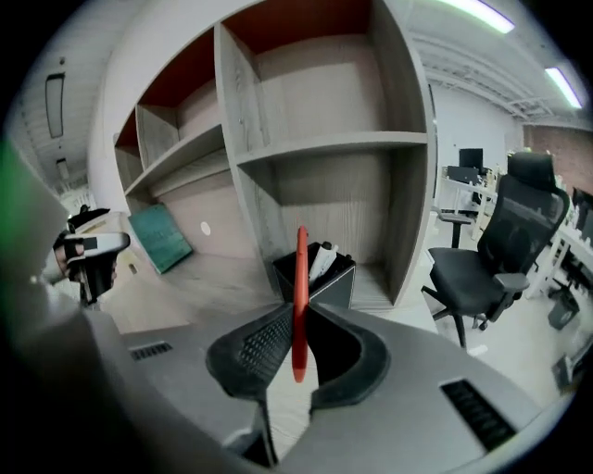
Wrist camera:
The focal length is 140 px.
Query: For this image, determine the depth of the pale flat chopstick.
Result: Not in view
